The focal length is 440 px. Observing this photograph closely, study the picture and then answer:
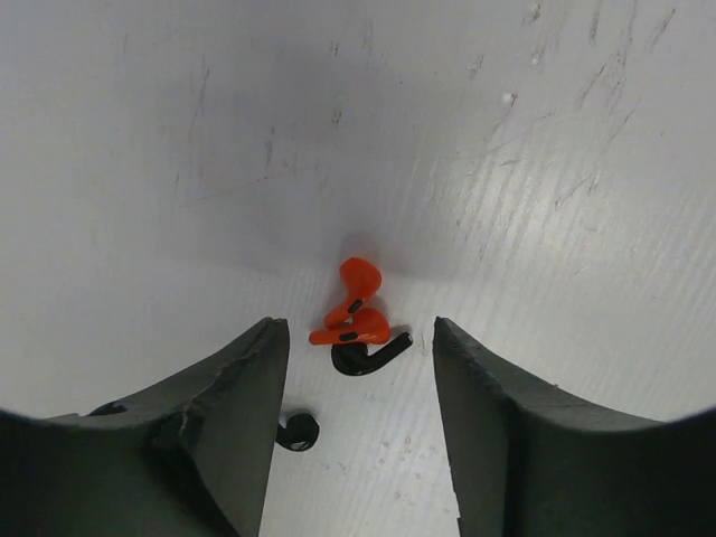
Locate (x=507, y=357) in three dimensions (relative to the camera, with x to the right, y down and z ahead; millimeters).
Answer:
(61, 35, 181)

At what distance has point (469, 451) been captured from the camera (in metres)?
0.097

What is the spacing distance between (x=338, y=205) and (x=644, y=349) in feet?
0.449

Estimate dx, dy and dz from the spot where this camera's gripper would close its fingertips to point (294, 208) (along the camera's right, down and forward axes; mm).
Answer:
(-24, -42, 12)

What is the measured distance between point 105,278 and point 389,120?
128 mm

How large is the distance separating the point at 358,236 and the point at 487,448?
9.7cm

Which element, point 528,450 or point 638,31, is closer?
point 528,450

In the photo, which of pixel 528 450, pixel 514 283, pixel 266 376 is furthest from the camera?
pixel 514 283

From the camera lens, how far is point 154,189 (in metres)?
0.161

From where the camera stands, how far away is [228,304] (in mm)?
178

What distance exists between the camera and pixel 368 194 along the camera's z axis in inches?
6.23

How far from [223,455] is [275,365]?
0.159 feet

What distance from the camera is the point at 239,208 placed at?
0.162 meters

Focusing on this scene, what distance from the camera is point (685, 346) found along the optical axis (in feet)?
0.575

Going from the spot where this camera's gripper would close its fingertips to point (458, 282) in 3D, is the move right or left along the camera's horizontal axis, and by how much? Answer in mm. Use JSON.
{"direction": "right", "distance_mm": 38}

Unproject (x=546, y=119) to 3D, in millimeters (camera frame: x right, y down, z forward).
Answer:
(63, -52, 146)

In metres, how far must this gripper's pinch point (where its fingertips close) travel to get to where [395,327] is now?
0.032

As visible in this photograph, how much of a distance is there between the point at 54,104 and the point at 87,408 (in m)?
0.133

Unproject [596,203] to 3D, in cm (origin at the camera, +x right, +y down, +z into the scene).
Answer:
(8.5, -2.5, 15.6)

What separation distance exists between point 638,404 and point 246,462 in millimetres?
170

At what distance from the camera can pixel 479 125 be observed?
0.148m

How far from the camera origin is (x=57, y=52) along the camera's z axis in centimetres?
14.5

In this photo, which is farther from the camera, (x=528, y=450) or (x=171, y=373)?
(x=171, y=373)

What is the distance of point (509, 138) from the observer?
5.86 inches

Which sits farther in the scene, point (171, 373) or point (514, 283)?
point (171, 373)

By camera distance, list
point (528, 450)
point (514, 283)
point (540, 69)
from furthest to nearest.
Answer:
point (514, 283) → point (540, 69) → point (528, 450)

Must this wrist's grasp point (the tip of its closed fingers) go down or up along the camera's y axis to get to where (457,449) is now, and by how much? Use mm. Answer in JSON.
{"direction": "down", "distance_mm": 27}
